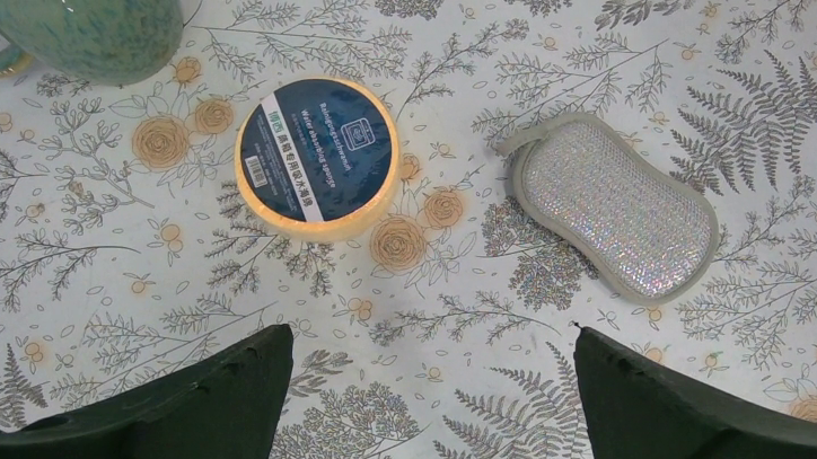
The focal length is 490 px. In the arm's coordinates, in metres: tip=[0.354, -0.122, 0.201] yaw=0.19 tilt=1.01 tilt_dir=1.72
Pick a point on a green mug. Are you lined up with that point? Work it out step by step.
Green mug: pixel (93, 34)
Where the gripper would land if lowered straight down: (416, 339)
Error right in the image ≈ -0.193 m
Error up in the image ≈ 0.177 m
Image right, in the arm's axes = (cos(yaw), sin(yaw)) = (cos(0.19), sin(0.19)) = (0.982, 0.189)
Image up, in the arm's axes = (-sin(yaw), cos(yaw)) = (-0.189, 0.982)
Move = error right × image right + error up × image up = -0.193 × (0.982, 0.189) + 0.177 × (-0.189, 0.982) = (-0.223, 0.137) m
Goal = tip + move = (0.354, -0.122) + (-0.223, 0.137) = (0.131, 0.015) m
Length of the move = √((-0.223)² + 0.137²) = 0.262 m
Lined up (within 0.02 m)? 0.262 ≥ 0.02, so no
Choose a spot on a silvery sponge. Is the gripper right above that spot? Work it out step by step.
Silvery sponge: pixel (613, 209)
Where the gripper would land if lowered straight down: (416, 339)
Error right in the image ≈ 0.135 m
Error up in the image ≈ 0.090 m
Image right, in the arm's axes = (cos(yaw), sin(yaw)) = (cos(0.19), sin(0.19)) = (0.982, 0.189)
Image up, in the arm's axes = (-sin(yaw), cos(yaw)) = (-0.189, 0.982)
Move = error right × image right + error up × image up = 0.135 × (0.982, 0.189) + 0.090 × (-0.189, 0.982) = (0.116, 0.114) m
Goal = tip + move = (0.354, -0.122) + (0.116, 0.114) = (0.470, -0.008) m
Length of the move = √(0.116² + 0.114²) = 0.163 m
Lined up (within 0.02 m)? 0.163 ≥ 0.02, so no
